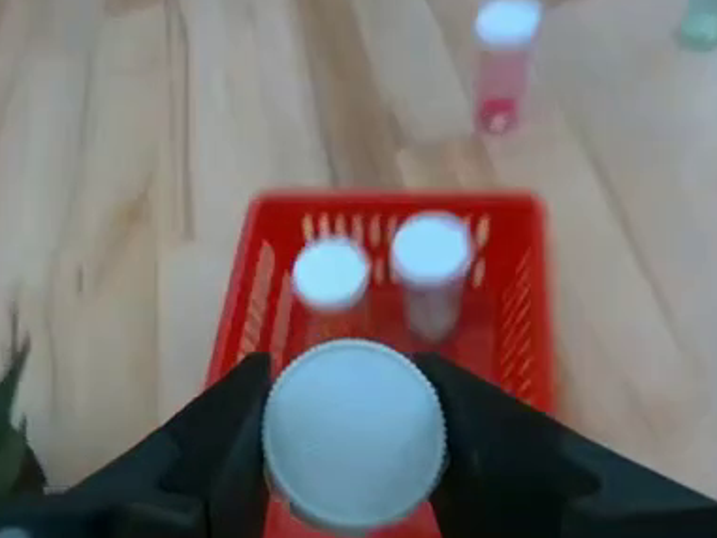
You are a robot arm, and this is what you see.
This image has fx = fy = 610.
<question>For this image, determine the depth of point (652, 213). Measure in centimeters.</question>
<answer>28.9 centimetres</answer>
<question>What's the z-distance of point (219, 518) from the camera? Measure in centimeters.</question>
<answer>6.3 centimetres</answer>
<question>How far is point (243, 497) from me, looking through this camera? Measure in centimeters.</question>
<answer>7.5 centimetres</answer>
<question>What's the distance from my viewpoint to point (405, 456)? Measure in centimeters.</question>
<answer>8.7 centimetres</answer>
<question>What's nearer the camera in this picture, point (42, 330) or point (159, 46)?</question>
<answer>point (42, 330)</answer>
